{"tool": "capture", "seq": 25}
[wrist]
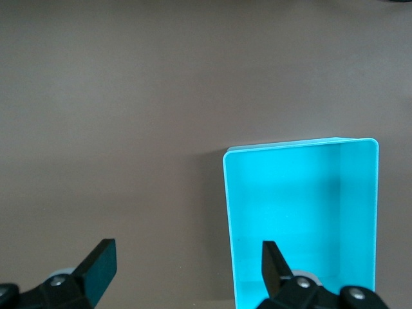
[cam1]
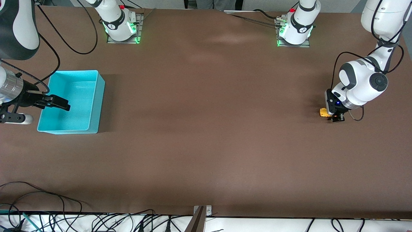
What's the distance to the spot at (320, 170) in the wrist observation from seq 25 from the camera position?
48.6 cm

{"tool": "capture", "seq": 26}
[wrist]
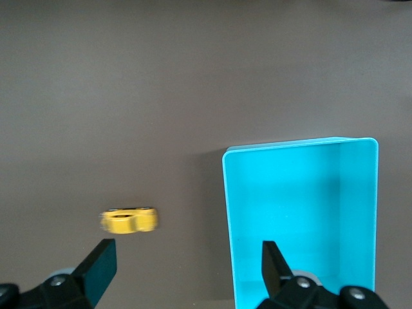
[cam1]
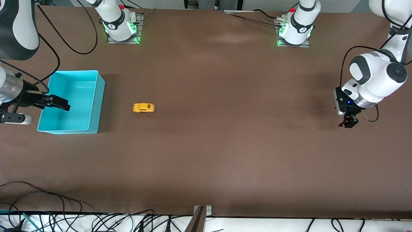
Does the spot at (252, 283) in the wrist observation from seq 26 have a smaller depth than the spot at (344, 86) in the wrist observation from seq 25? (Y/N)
N

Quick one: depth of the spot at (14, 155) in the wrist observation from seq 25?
50.4 cm

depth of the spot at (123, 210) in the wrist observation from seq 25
51.8 cm

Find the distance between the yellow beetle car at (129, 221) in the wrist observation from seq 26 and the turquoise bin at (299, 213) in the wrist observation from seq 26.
34.3 cm

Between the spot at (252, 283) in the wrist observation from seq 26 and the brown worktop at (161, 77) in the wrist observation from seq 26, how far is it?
46.8 cm

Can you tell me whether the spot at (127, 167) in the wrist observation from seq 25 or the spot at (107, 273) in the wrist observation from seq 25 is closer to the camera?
the spot at (107, 273) in the wrist observation from seq 25

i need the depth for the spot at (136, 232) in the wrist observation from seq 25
52.6 cm

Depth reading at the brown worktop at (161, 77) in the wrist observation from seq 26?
46.5 cm

